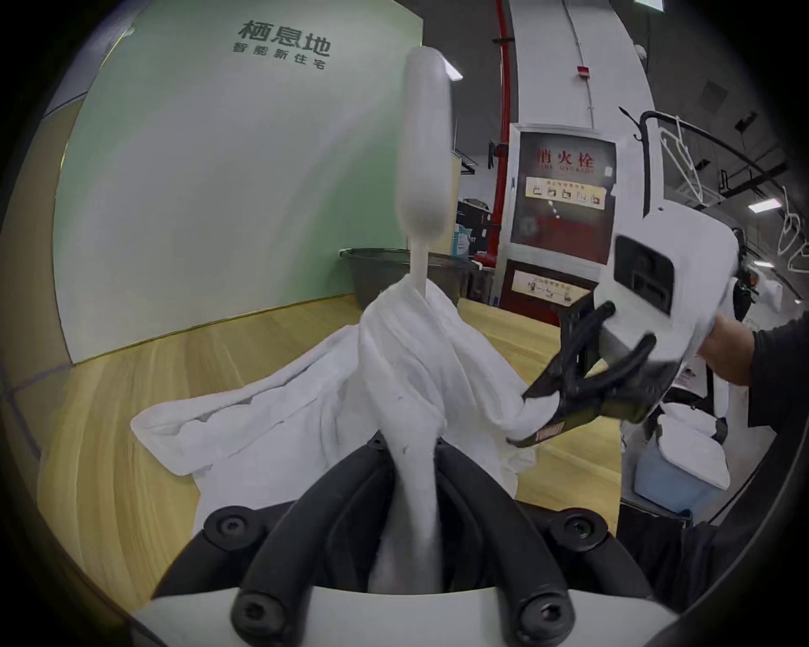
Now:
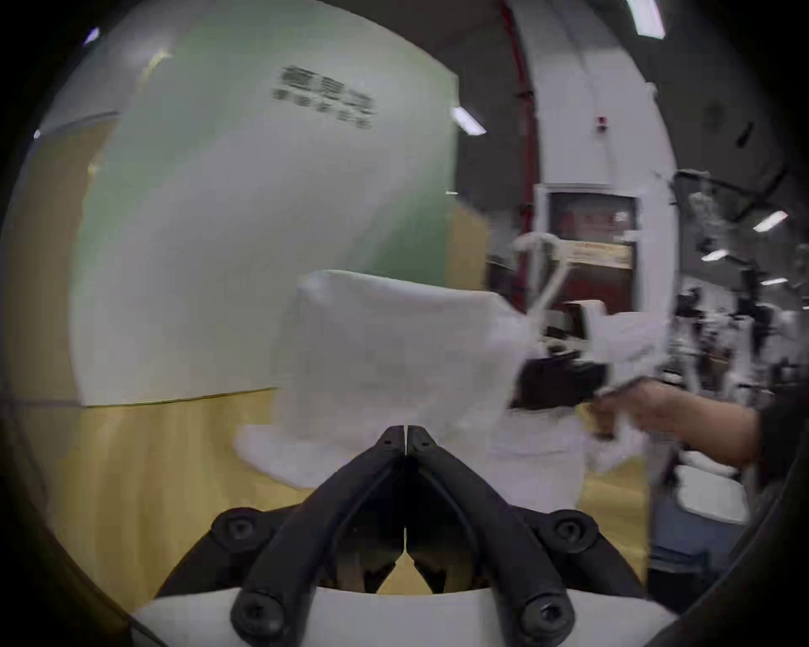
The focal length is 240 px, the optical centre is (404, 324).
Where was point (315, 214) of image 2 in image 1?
[272, 153]
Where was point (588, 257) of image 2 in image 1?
[562, 195]
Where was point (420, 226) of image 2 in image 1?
[381, 159]
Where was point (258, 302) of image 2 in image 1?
[221, 238]
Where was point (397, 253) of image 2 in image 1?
[357, 185]
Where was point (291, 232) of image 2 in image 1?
[250, 171]
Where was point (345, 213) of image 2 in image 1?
[302, 150]
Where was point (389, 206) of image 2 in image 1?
[347, 141]
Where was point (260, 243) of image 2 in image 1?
[221, 184]
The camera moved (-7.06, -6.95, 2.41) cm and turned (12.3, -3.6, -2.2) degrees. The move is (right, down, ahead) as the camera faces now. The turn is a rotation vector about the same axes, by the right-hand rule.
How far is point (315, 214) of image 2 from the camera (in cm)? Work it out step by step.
In image 1: (272, 153)
Lens distortion: too large to triangulate
Depth ~ 53.5 cm
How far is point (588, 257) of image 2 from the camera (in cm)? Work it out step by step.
In image 1: (562, 195)
Lens distortion: too large to triangulate
Depth ~ 101.0 cm
